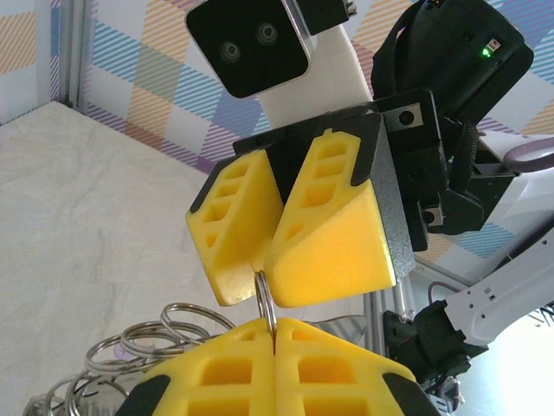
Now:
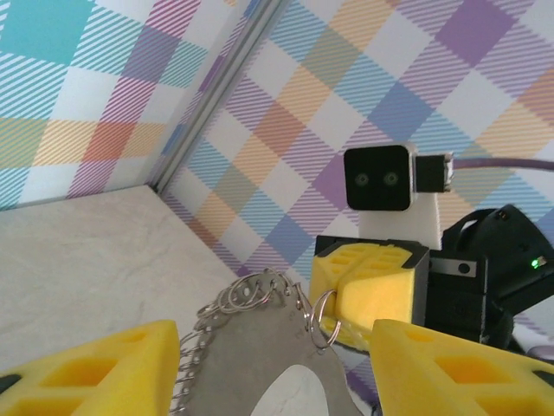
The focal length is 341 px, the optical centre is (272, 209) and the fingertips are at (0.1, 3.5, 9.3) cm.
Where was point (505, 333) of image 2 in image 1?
[469, 147]
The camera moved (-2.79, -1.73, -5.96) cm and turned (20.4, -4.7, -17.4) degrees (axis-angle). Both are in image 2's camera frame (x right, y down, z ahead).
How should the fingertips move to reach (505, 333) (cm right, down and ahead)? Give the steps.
Same point in image 1: (469, 147)
Lens distortion: small
Without the rotation = (469, 147) rotated by (-20.4, 4.7, 17.4) degrees = (506, 340)
Shift in y = 340 - 333 = 7 px, too small to triangulate
Depth ≈ 25.6 cm
Right of the camera ≈ 17.8 cm
Down from the camera ≈ 9.4 cm
From the fingertips = (right, down, depth) - fingertips = (17.8, 9.4, 25.6) - (0.1, 3.5, 9.3) = (17.7, 5.9, 16.3) cm
Between the fingers? no
